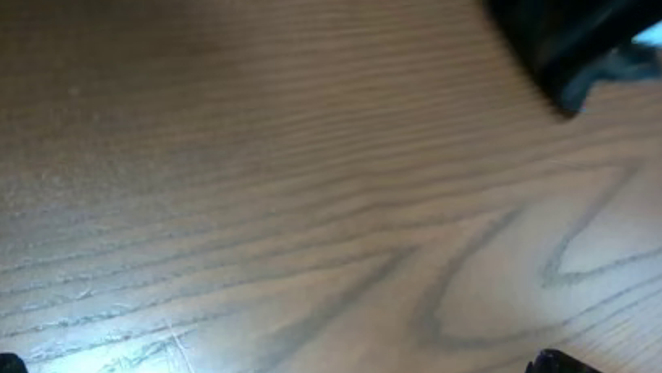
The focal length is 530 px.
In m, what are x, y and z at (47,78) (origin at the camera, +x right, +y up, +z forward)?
(-0.098, 0.037, 0.173)

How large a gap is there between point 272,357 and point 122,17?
5.90 inches

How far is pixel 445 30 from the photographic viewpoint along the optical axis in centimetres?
26.9

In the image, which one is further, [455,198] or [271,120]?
[455,198]

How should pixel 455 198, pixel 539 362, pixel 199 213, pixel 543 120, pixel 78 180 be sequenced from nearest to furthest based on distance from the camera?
pixel 539 362 < pixel 78 180 < pixel 199 213 < pixel 455 198 < pixel 543 120

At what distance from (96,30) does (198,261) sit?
94mm

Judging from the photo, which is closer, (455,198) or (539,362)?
(539,362)

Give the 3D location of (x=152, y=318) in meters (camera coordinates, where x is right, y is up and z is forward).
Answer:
(-0.069, -0.051, 0.196)

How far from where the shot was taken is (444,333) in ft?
0.91

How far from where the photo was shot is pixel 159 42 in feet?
0.63

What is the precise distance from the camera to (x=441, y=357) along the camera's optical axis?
0.908 ft

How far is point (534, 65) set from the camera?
302 mm

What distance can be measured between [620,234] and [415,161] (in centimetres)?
17.7

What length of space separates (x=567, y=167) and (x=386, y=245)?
0.452 feet

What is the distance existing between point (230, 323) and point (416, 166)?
0.384 ft

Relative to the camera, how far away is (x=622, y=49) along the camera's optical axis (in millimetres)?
294

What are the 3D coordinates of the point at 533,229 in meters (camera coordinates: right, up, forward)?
(0.114, -0.024, 0.310)

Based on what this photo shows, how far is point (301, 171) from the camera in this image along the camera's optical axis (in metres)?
0.23

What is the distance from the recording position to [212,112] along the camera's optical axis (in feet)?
0.68

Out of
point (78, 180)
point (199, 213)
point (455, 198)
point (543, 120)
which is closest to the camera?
point (78, 180)

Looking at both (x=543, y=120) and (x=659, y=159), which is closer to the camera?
(x=543, y=120)

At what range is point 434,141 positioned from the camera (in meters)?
0.27

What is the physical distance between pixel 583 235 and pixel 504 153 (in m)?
0.09
